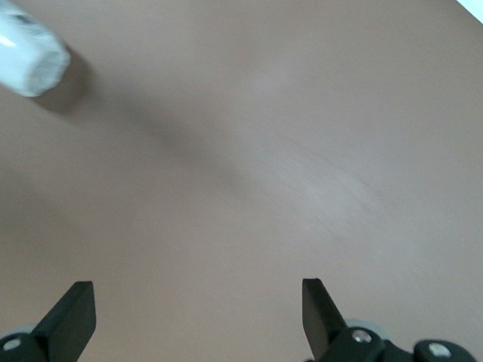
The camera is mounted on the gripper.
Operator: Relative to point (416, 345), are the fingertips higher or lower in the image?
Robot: In the image, the fingertips appear higher than point (416, 345).
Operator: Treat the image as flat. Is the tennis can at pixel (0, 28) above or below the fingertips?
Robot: In the image, the tennis can at pixel (0, 28) is above the fingertips.
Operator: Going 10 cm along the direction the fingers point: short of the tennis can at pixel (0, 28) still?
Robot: Yes
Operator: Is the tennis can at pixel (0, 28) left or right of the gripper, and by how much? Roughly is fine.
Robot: 18 cm left or so.
